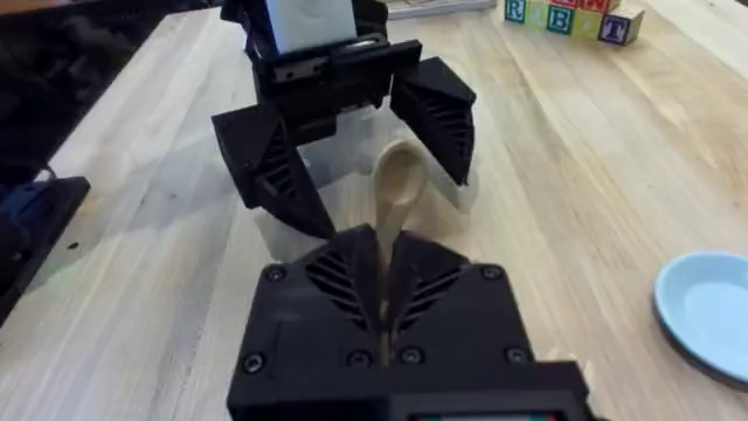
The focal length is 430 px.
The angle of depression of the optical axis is 45°.
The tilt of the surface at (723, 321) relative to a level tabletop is 2°.
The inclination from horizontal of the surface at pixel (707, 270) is 29°.
